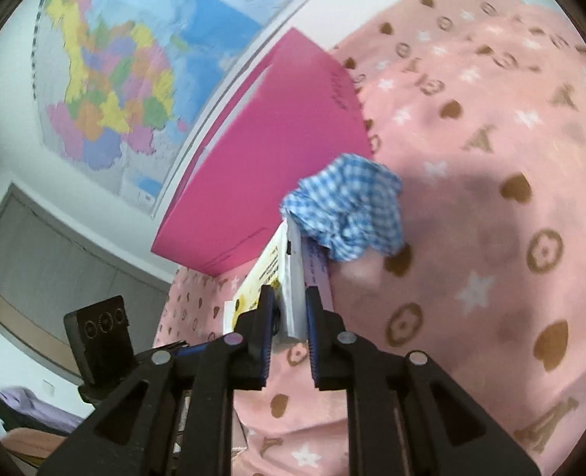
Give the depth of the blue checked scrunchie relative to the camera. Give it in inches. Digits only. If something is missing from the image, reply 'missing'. 4.7
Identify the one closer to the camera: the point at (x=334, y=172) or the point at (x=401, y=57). point at (x=334, y=172)
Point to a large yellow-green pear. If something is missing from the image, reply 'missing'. missing
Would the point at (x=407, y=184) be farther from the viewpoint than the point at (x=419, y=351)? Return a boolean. True
